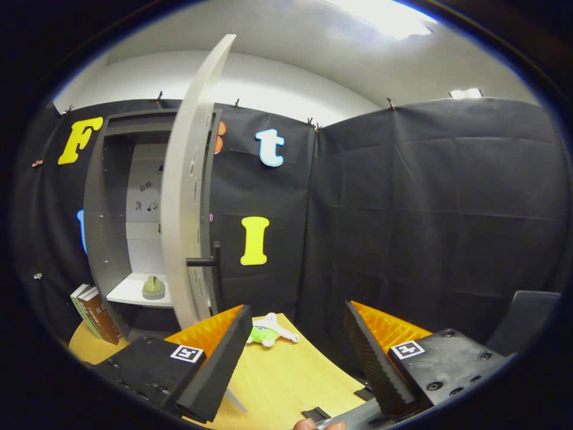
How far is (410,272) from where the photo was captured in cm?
68.3

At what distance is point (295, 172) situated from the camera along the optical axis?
4.250ft

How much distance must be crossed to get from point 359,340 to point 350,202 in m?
1.025

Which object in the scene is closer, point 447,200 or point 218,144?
point 447,200

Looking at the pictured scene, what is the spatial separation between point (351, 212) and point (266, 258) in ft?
2.017

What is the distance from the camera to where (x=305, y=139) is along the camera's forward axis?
1335 millimetres

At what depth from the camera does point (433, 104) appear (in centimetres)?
56.4

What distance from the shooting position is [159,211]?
2.179ft

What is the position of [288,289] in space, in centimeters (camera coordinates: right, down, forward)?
(0.9, 60.2, 129.4)

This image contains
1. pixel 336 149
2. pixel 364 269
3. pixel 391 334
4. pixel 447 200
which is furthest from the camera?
pixel 336 149

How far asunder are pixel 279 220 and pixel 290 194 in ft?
0.676

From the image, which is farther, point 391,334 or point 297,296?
point 297,296

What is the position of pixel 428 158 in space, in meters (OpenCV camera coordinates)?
(0.596, -0.285, 0.638)

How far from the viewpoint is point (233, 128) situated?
3.436 feet

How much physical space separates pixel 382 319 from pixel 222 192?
1.057 m

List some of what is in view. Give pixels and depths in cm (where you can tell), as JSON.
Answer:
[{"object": "table", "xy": [281, 383]}, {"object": "dark bar handle", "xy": [207, 261]}, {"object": "small toy", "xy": [268, 331], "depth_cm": 65.7}, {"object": "cabinet", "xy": [108, 227]}]

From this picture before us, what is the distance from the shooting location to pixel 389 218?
0.817 meters

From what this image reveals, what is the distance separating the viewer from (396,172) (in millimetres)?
789
